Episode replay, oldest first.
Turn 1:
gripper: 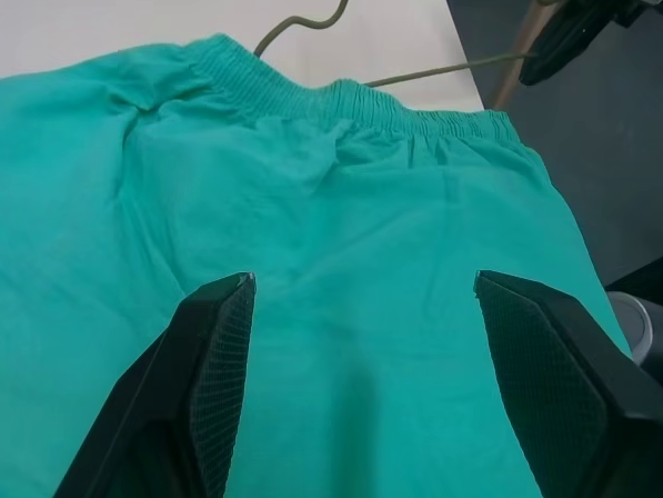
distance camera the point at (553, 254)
21.4 cm
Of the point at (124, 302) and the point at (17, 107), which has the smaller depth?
the point at (124, 302)
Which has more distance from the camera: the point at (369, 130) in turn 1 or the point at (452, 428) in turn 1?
the point at (369, 130) in turn 1
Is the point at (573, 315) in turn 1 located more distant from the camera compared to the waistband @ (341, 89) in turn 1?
no
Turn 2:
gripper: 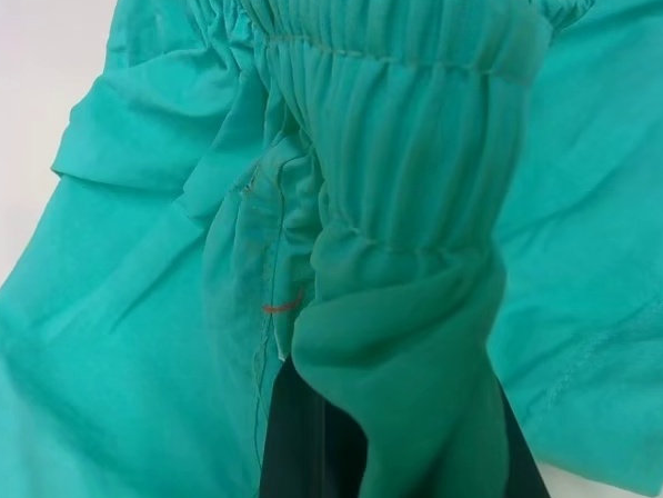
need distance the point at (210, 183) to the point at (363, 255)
8.9 cm
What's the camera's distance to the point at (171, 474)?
13.7 cm
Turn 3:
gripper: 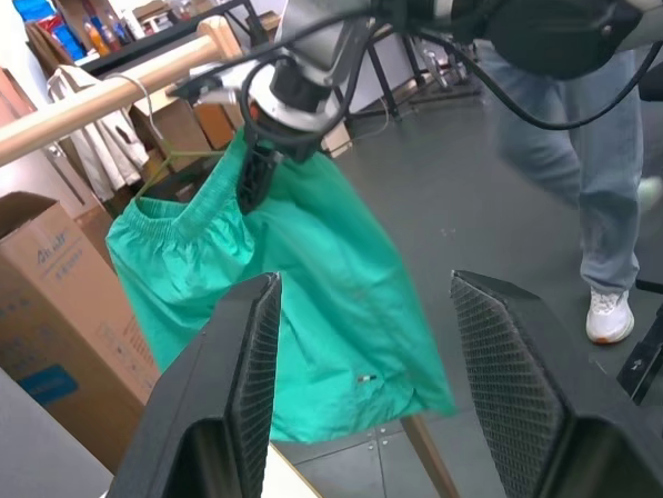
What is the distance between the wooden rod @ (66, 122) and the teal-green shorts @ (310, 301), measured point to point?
33.0 cm
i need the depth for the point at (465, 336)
10.0 cm
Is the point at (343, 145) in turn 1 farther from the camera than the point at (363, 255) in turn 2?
yes
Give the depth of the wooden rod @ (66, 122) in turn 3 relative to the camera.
47.0 cm
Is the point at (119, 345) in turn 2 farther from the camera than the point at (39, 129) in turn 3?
no
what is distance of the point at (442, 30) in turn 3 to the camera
27.9 cm
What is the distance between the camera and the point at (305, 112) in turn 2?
7.1 cm
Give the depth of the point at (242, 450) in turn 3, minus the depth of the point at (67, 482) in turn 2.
-7.1 cm
